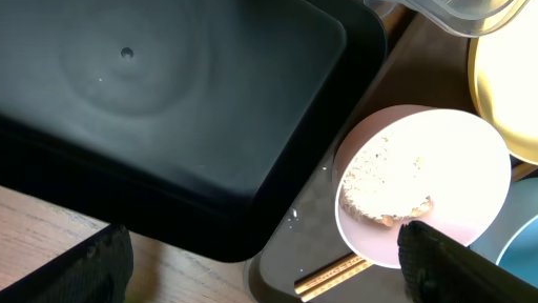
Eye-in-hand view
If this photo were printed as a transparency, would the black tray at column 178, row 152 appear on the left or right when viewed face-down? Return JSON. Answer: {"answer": "right"}
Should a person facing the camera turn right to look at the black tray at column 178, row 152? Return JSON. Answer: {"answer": "yes"}
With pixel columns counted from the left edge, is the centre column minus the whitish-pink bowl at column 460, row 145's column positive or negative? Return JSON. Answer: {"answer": "negative"}
